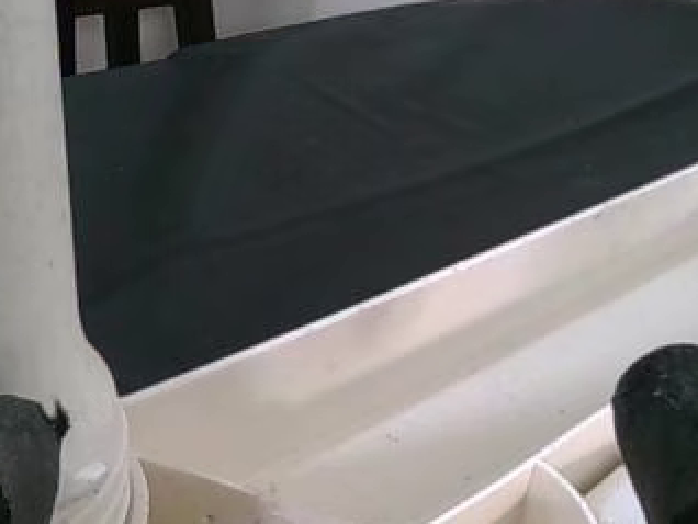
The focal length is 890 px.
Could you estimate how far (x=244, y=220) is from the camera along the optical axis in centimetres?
35.9

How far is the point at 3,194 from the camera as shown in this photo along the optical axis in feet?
0.388

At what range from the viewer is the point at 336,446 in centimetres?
22.8

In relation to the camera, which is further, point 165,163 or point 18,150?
point 165,163

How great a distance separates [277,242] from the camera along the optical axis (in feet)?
1.147

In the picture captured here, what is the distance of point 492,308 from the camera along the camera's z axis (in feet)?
0.882

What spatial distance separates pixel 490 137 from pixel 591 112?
3.41 inches

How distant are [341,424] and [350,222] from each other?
155 mm

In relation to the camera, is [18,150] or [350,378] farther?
[350,378]

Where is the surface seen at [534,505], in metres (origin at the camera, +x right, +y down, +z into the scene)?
(0.038, 0.050, 0.184)

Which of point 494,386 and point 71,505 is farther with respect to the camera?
point 494,386

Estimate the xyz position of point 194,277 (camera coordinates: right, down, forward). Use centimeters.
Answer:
(-5.5, 0.5, 31.5)

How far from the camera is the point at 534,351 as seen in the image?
28.2cm

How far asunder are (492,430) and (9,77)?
0.171 m

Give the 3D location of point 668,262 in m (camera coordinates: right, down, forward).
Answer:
(0.116, 0.000, 0.340)

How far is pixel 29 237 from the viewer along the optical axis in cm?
12.4

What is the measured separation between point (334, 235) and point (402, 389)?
0.126 metres

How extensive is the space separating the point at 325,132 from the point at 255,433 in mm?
269

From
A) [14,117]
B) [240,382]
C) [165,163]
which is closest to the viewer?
[14,117]

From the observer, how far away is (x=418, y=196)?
407 mm

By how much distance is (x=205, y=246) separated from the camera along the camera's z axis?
0.336 meters

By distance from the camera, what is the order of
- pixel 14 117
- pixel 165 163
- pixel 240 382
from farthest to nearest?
pixel 165 163 → pixel 240 382 → pixel 14 117

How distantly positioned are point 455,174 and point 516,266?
16.6 cm
